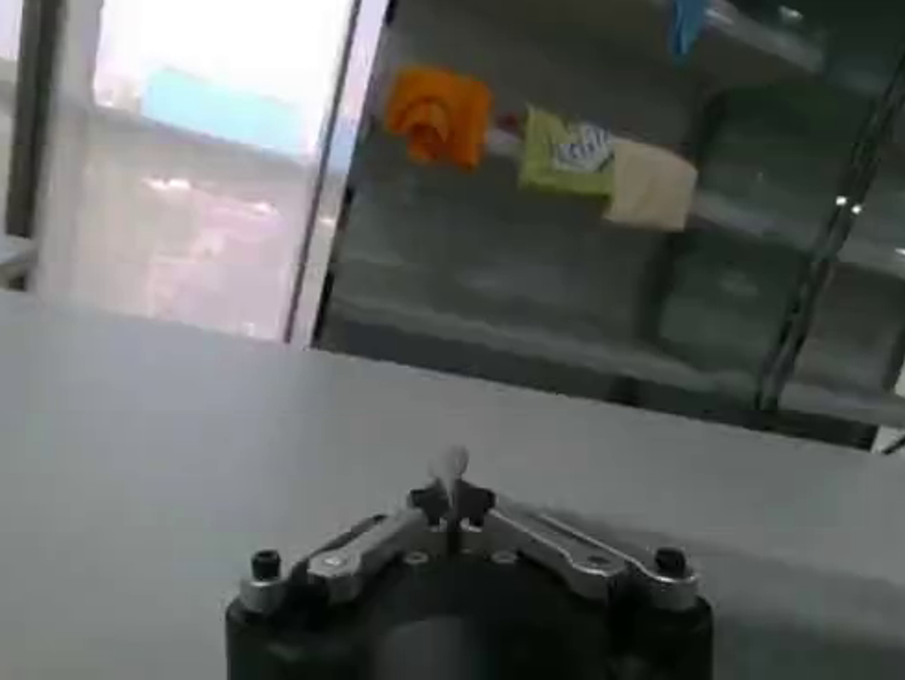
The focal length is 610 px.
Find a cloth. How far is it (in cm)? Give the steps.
Pixel: (440, 102)
Edges: (428, 161), (445, 72)
Size in the image = √((445 − 428)² + (161 − 72)²) = 91 px
Actual size ≈ 15.3 cm
Depth = focal length × actual size / size in the image = 610 × 15.3 / 91 = 102.6 cm
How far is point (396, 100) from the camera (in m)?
1.050
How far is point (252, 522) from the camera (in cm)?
29.9
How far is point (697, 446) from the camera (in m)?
0.622
